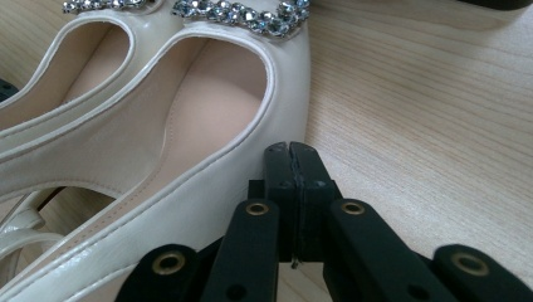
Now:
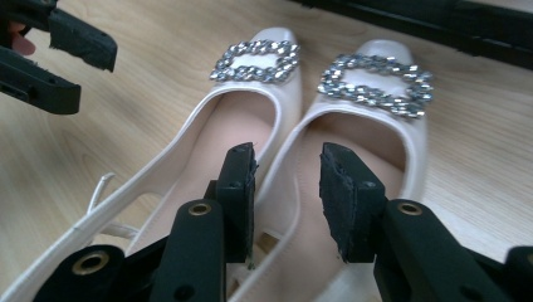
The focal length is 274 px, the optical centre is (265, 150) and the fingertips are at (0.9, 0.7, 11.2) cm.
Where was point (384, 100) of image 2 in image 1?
[241, 14]
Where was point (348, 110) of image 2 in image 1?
[203, 32]
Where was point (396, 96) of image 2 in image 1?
[261, 11]
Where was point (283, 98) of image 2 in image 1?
[141, 28]
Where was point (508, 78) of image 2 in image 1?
[416, 7]
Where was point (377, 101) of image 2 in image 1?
[233, 16]
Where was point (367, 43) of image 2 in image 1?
out of view
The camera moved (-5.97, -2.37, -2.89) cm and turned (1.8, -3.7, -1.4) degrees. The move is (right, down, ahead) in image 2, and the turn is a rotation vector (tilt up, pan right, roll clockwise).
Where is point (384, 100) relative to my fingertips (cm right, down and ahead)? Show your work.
In image 1: (241, 14)
Lens distortion: small
Without the rotation = (241, 14) rotated by (-1.8, 3.7, 1.4) degrees = (262, 25)
Disparity in x = 262 - 384 = -122 px
Pixels from centre = 262 - 265 = -3 px
Depth = (focal length · move right - pixels from centre · move ahead) / disparity = (274 · (-5.97) - (-3) · (-2.89)) / (-122) = (-1635.78 - 8.67) / (-122) = -1644.45 / (-122) = 13.5 cm
Right of the camera = (x - centre x) · depth / focal length = (384 - 265) · 13.5 / 274 = 5.9 cm
Down from the camera = (y - centre y) · depth / focal length = (100 - 150) · 13.5 / 274 = -2.5 cm
From the fingertips = (right, down, depth) - fingertips = (5.9, -2.5, 13.5) - (0.9, 0.7, 11.2) = (5.0, -3.2, 2.3) cm
Would closing now pinch that exact spot? no
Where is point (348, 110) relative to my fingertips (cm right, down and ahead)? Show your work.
In image 1: (203, 32)
Lens distortion: small
Without the rotation = (203, 32) rotated by (-1.8, 3.7, 1.4) degrees = (225, 42)
Disparity in x = 225 - 348 = -123 px
Pixels from centre = 225 - 265 = -40 px
Depth = (focal length · move right - pixels from centre · move ahead) / disparity = (274 · (-5.97) - (-40) · (-2.89)) / (-123) = (-1635.78 - 115.6) / (-123) = -1751.38 / (-123) = 14.2 cm
Right of the camera = (x - centre x) · depth / focal length = (348 - 265) · 14.2 / 274 = 4.3 cm
Down from the camera = (y - centre y) · depth / focal length = (110 - 150) · 14.2 / 274 = -2.1 cm
From the fingertips = (right, down, depth) - fingertips = (4.3, -2.1, 14.2) - (0.9, 0.7, 11.2) = (3.4, -2.8, 3.0) cm
Would closing now pinch that exact spot? no
